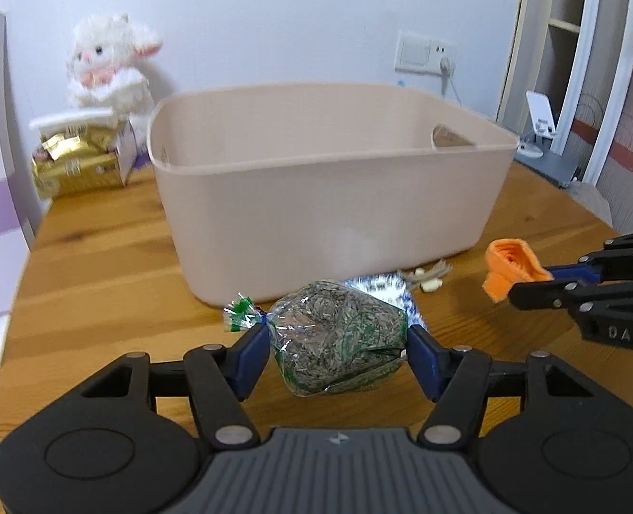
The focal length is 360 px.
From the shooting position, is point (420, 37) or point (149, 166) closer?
point (149, 166)

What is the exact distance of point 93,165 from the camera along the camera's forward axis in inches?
14.65

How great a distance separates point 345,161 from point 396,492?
17.5 cm

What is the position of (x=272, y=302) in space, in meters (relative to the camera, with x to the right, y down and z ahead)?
(-0.033, 0.034, 0.266)

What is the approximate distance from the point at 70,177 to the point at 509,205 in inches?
22.66

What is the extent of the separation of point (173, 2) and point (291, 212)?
1.747 feet

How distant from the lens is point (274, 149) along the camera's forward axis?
0.387 metres

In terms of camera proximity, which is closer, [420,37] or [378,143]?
[378,143]

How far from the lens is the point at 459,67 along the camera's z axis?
757mm

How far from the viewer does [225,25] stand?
0.523m

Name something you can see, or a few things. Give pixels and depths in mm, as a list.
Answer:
- beige bin [328, 202]: 211 mm
- wooden table [100, 279]: 276 mm
- gold tissue pack [76, 169]: 364 mm
- white plush lamb [109, 64]: 399 mm
- wall socket [424, 57]: 705 mm

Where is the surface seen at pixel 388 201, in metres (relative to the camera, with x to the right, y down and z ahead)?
(0.047, -0.037, 0.228)

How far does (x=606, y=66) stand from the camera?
0.568 meters

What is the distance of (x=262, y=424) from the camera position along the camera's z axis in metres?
0.192

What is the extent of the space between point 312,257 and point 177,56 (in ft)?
1.698

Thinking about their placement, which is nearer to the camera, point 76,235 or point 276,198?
point 276,198

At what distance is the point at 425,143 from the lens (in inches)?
15.58

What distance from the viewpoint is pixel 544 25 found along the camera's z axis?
710 millimetres
